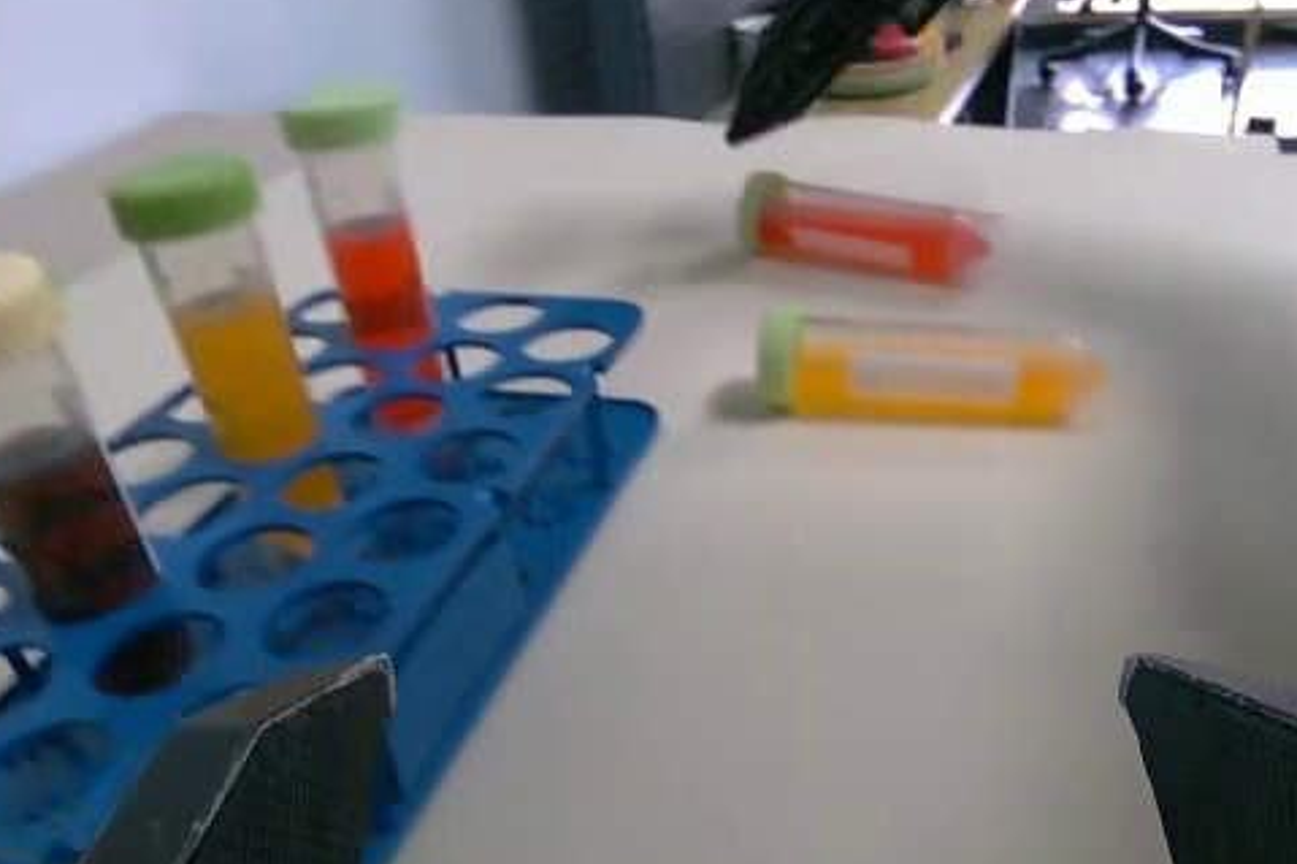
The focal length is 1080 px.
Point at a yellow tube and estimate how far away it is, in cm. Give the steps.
Position in the image: (854, 369)
Edge pixels: (762, 359), (1091, 392)
Span in the image = sqrt((1091 - 762)^2 + (392 - 359)^2) = 331 px
Actual span: about 10.8 cm
Depth = focal length * actual span / span in the image = 1080 * 10.8 / 331 = 35.2 cm
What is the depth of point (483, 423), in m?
0.296
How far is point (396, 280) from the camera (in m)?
0.337
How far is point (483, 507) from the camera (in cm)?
26.2
